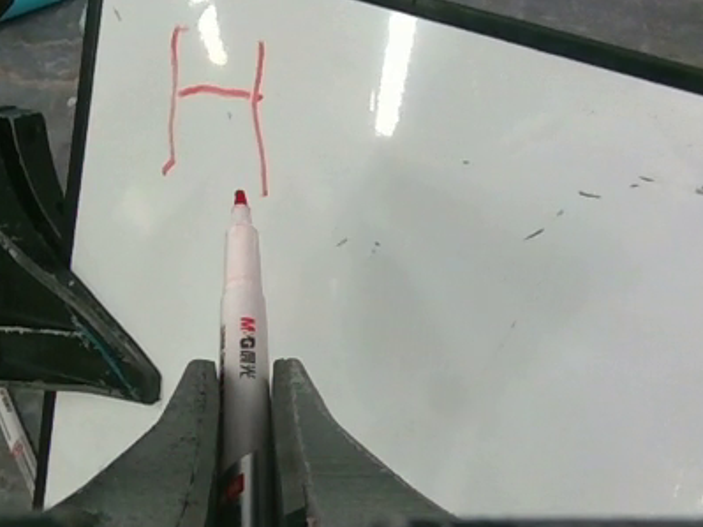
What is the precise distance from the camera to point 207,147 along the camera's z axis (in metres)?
0.245

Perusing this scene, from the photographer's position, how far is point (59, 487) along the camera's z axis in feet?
1.032

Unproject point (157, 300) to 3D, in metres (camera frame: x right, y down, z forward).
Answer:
(-0.070, 0.013, 0.269)

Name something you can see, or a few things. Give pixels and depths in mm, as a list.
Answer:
- red marker (240,304): 148 mm

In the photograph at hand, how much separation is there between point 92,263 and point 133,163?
44 millimetres

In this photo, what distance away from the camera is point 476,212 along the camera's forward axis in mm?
222

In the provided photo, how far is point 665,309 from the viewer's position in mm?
211

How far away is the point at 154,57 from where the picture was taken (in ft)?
0.795

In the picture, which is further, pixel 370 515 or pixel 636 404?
pixel 636 404

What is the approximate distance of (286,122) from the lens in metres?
0.234

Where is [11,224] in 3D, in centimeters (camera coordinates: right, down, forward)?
(-12.4, -1.4, 26.5)

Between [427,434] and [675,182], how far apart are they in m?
0.103

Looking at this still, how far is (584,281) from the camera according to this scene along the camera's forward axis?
0.711ft

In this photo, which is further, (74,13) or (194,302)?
(74,13)

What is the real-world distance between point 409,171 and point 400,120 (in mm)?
15

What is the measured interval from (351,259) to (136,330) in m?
0.092

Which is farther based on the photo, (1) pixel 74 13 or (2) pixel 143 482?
(1) pixel 74 13

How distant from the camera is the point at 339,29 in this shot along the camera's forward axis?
0.221 metres
